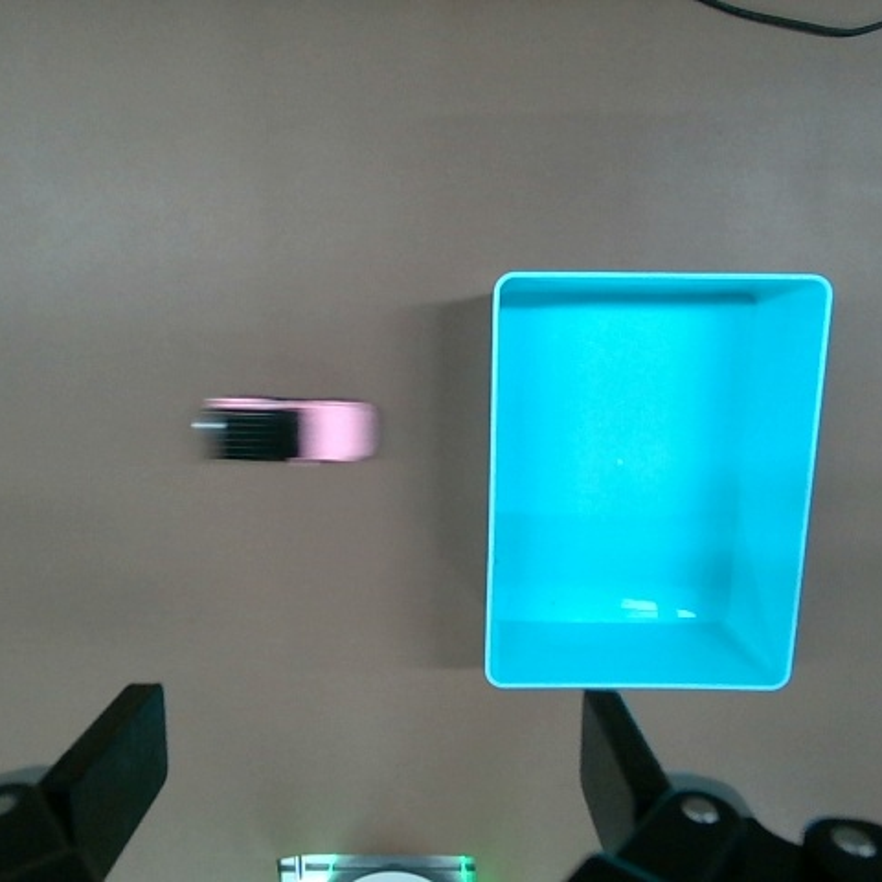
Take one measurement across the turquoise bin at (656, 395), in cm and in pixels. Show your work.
Actual size ~ 24.3 cm
Opposite edges: (491, 477), (811, 484)
Size in the image = sqrt((811 - 491)**2 + (484 - 477)**2) = 320 px
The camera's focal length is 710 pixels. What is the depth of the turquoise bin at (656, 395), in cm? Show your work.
Distance from the camera = focal length * actual size / size in the image = 710 * 24.3 / 320 = 53.9 cm
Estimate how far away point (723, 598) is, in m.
0.627
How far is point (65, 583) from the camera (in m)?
0.634
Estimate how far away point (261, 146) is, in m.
0.565
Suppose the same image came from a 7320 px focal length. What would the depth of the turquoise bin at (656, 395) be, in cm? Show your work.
Distance from the camera = focal length * actual size / size in the image = 7320 * 24.3 / 320 = 555.9 cm
